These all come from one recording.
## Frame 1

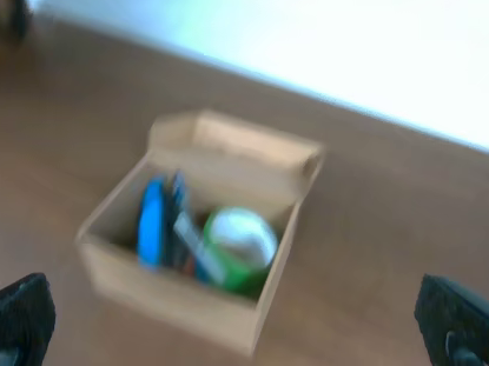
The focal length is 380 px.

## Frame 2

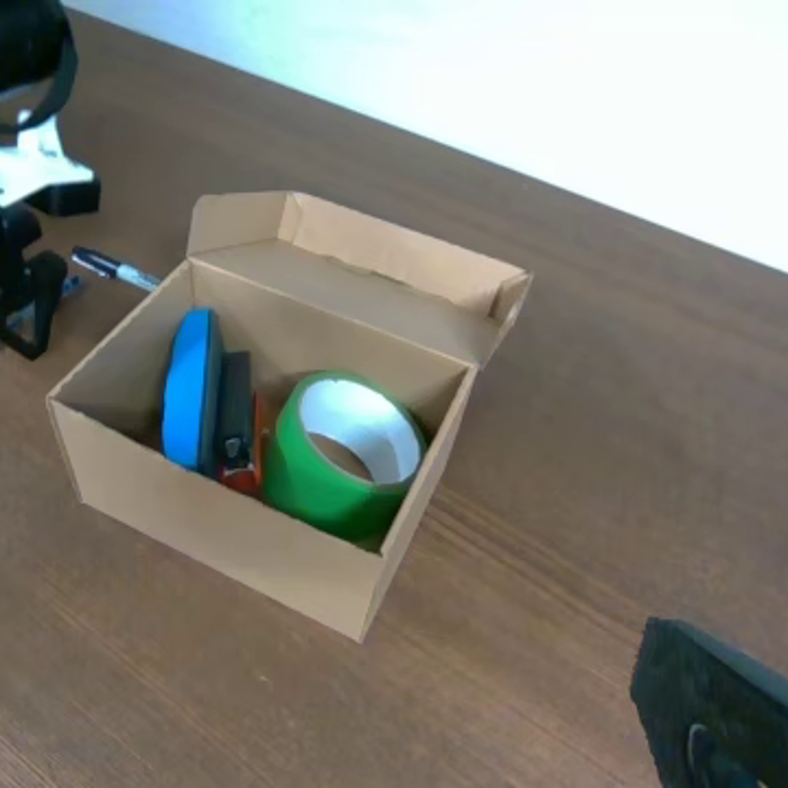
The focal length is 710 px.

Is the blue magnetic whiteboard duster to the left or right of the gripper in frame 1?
Left.
